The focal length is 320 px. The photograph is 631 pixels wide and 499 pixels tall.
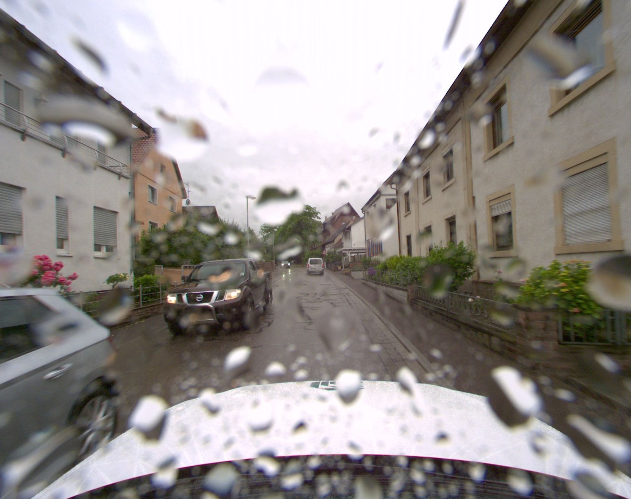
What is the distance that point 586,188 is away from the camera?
5236mm

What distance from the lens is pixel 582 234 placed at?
5.35 meters

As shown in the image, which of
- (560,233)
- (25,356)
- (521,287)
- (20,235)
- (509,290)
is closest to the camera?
(25,356)

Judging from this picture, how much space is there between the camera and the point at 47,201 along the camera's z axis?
27.2 ft

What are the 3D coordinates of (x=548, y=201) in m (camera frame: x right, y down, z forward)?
(4.66, -0.93, 6.16)

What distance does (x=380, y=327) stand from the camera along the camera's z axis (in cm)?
722

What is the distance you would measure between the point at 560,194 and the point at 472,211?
3.69m

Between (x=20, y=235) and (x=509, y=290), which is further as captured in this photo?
(x=20, y=235)

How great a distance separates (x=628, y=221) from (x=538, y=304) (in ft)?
6.81

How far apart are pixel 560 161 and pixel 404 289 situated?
17.2ft

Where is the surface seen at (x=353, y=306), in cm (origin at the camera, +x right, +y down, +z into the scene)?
(132, 191, 1075)

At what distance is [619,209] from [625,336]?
1.84m

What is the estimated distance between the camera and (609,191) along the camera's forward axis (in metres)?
4.76

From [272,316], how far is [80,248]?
5560 millimetres

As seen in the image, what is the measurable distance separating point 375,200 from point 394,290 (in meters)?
18.7

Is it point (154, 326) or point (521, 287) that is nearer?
point (521, 287)

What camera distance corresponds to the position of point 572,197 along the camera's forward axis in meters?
5.57

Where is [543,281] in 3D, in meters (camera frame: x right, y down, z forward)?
(3.11, 0.42, 4.17)

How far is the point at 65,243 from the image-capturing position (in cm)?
888

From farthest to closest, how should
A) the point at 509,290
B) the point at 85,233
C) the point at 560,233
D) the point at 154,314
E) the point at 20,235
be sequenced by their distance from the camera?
1. the point at 85,233
2. the point at 20,235
3. the point at 154,314
4. the point at 560,233
5. the point at 509,290

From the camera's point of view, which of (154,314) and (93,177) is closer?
(154,314)

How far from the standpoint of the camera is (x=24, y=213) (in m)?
7.73

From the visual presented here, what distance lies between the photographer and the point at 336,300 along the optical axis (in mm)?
12393
